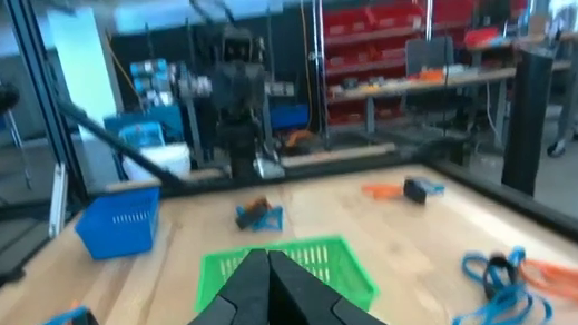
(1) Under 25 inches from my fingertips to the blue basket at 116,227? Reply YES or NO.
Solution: YES
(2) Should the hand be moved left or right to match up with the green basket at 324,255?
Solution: right
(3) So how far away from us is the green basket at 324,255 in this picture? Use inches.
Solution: approx. 15.2 inches
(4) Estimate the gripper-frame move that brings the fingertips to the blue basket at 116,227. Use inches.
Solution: left 7.2 inches / down 6.2 inches / forward 14.6 inches
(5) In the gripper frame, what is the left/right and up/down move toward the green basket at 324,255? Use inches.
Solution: right 3.3 inches / down 5.3 inches
